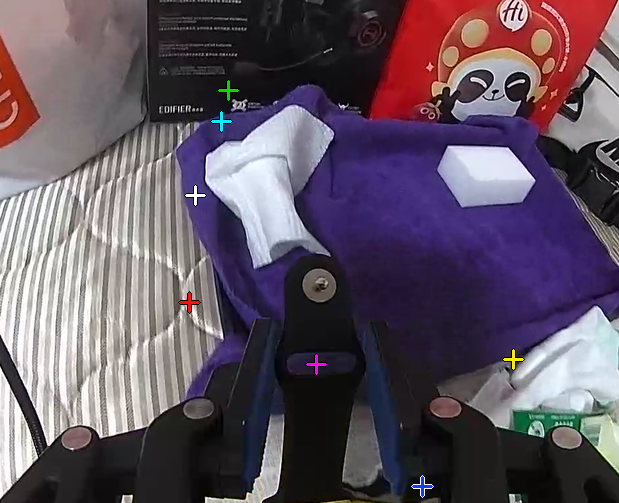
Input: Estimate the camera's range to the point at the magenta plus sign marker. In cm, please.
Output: 11.4 cm.
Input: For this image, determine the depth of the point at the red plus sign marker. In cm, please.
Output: 24.8 cm.
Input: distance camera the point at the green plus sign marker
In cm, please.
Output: 32.4 cm.
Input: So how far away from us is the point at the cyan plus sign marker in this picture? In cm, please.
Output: 29.4 cm.
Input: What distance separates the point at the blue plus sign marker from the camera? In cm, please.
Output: 6.7 cm.
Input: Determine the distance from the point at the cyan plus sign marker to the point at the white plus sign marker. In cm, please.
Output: 7.6 cm.
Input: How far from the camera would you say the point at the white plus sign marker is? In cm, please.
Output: 25.0 cm.
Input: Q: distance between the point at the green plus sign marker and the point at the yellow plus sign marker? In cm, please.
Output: 31.3 cm.
